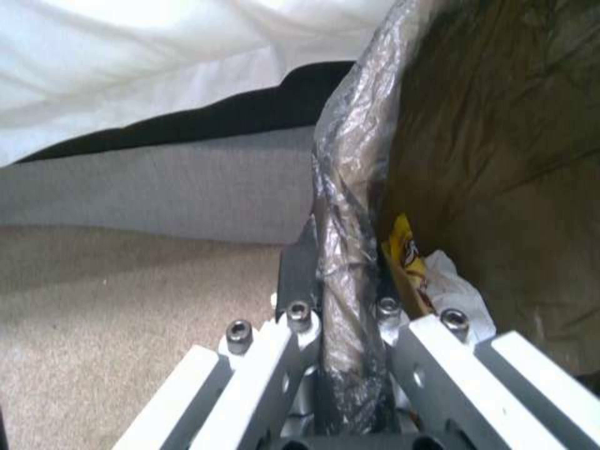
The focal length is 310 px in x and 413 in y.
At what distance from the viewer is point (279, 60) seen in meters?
0.33

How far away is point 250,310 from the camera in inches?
20.93

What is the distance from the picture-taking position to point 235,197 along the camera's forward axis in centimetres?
52.0

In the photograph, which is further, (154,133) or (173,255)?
(173,255)

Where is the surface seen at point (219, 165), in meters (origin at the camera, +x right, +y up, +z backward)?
(-0.124, 0.074, -0.475)

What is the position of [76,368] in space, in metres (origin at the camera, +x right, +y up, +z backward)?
(-0.352, -0.166, -0.475)

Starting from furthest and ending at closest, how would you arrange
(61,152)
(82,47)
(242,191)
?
1. (242,191)
2. (61,152)
3. (82,47)

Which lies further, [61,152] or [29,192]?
[29,192]

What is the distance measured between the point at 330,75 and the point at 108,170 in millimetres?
367

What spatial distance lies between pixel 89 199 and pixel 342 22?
490 millimetres

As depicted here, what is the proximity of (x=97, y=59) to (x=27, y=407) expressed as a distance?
0.42 meters

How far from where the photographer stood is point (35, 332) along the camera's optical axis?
0.50 m

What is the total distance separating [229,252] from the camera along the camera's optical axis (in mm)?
584

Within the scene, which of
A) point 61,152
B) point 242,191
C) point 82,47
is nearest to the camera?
point 82,47

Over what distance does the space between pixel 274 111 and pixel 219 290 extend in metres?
0.26

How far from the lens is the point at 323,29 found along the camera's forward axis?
314mm

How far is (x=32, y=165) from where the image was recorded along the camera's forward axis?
0.48m

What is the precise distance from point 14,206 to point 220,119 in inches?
17.29

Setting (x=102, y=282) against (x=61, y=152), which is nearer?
(x=61, y=152)

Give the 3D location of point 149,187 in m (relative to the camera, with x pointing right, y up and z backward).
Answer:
(-0.248, 0.052, -0.502)

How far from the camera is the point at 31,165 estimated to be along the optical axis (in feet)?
1.59

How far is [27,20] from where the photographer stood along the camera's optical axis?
252mm

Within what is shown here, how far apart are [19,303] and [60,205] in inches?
5.54
